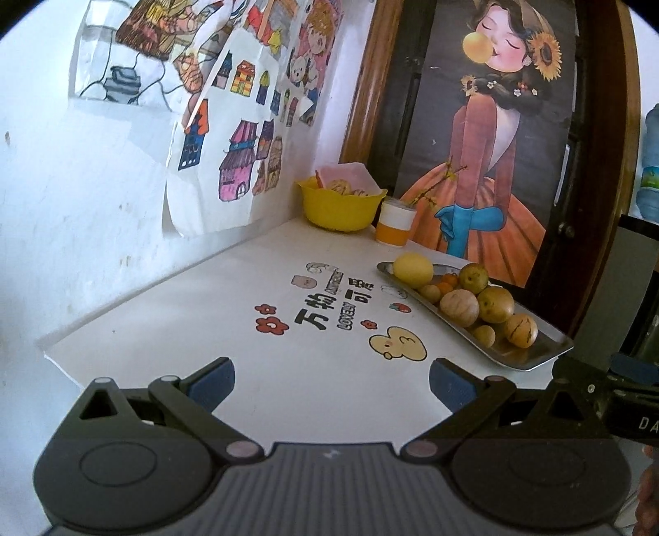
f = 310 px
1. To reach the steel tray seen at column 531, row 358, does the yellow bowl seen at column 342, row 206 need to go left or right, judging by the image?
Right
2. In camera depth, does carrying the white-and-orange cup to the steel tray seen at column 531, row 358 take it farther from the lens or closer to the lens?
Closer
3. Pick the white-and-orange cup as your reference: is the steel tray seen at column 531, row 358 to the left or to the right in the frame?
Right
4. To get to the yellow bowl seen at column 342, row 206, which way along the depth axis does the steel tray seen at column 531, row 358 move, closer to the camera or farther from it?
Farther
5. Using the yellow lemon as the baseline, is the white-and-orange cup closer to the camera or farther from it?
Farther
